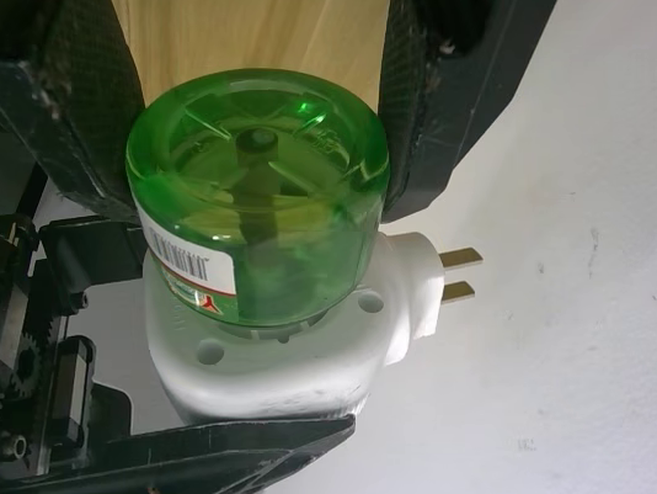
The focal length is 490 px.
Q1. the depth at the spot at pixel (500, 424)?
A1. 9 inches.

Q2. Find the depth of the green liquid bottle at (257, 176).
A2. 3 inches.

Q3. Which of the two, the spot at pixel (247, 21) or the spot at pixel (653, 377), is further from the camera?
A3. The spot at pixel (247, 21).

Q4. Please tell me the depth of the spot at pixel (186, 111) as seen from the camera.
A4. 3 inches.

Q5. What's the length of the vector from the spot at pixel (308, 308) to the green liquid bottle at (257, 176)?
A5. 1 inch.

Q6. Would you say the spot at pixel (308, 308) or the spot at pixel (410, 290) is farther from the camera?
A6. The spot at pixel (410, 290).

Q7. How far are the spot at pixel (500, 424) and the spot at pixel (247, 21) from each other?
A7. 11 inches.

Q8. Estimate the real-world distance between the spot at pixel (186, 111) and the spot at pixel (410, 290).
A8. 2 inches.

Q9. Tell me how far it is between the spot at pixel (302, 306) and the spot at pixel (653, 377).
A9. 6 inches.

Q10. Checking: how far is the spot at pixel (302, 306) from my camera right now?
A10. 3 inches.

